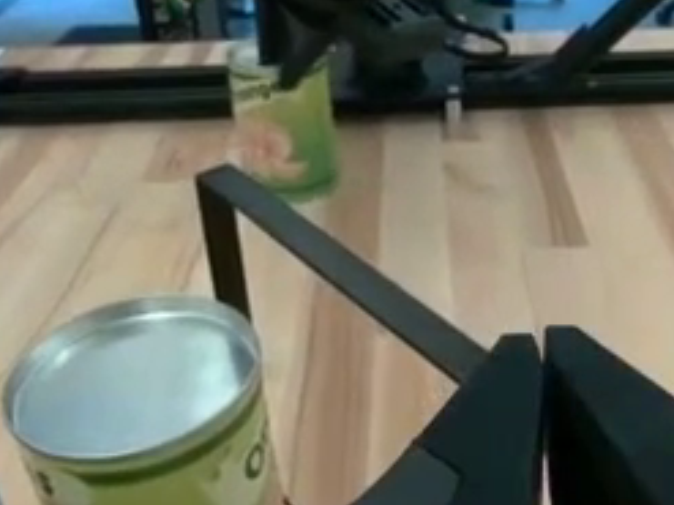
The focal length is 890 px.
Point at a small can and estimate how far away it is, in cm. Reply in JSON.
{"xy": [132, 394], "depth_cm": 23.3}
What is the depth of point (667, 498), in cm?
6.5
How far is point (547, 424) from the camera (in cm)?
8.7
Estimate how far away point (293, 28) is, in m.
0.51
